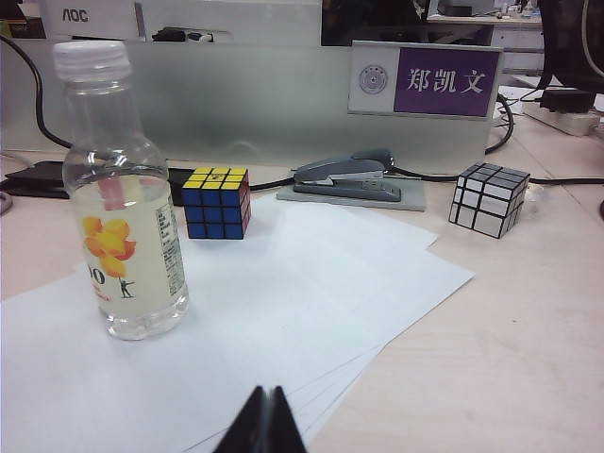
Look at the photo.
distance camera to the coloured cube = 42.4 cm.
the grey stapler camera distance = 52.6 cm.
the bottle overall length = 20.1 cm.
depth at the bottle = 26.7 cm.
